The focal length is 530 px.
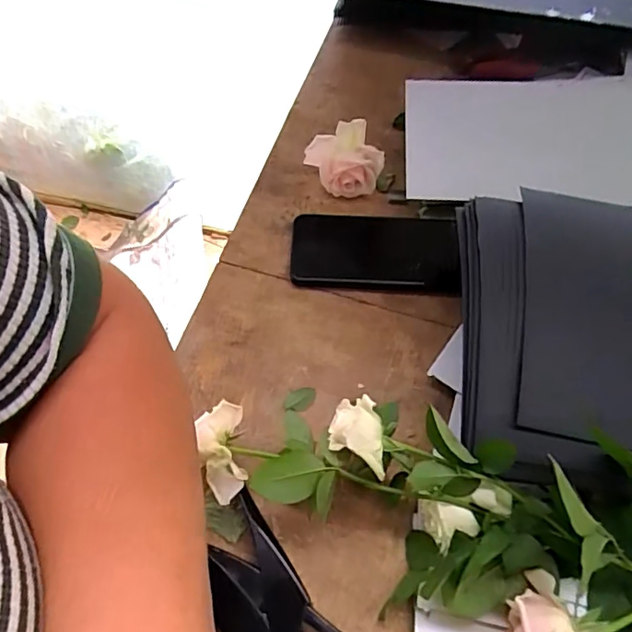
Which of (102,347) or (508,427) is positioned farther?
(508,427)

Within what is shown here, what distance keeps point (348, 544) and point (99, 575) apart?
219 mm

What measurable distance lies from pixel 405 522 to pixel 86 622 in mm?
246

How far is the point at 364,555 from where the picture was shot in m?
0.37

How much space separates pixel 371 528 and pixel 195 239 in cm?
122.6

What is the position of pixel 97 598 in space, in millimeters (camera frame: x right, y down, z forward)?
(-76, 97, 184)

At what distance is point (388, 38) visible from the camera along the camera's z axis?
600mm

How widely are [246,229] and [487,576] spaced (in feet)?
1.11

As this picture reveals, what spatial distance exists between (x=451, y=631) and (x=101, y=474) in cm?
25.5

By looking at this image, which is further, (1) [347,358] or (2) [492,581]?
(1) [347,358]

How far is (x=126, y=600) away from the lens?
186 mm

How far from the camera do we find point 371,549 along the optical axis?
1.213 feet

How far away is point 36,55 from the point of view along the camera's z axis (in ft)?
4.01

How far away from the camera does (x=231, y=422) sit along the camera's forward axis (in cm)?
36.3

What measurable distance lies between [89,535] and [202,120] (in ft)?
4.13

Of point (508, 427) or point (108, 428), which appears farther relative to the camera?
point (508, 427)

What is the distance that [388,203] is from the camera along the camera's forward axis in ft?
1.69

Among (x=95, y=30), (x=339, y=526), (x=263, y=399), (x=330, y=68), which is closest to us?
(x=339, y=526)

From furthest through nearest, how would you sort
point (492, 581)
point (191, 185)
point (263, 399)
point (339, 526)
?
point (191, 185)
point (263, 399)
point (339, 526)
point (492, 581)

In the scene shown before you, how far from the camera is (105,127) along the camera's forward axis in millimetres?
1356

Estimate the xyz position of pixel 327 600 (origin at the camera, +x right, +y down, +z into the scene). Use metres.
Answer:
(0.008, 0.189, 0.354)

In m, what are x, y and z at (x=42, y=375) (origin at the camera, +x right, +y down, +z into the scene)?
(-0.107, 0.023, 0.208)

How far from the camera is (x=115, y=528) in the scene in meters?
0.20
